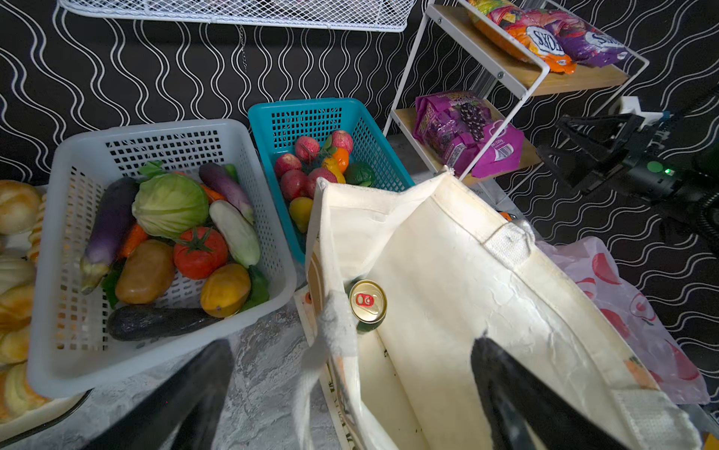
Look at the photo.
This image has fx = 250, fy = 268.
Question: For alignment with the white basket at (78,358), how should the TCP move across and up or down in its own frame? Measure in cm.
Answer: 30.3 to the left and 17.6 down

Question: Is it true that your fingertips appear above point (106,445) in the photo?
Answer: yes

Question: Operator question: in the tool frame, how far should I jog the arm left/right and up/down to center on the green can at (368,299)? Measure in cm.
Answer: 2.4 to the right and 16.5 down

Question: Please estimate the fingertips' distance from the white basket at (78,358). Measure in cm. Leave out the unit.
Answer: 37.2

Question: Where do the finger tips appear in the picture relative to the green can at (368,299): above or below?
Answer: below

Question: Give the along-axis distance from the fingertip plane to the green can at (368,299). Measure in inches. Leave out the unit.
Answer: 7.6

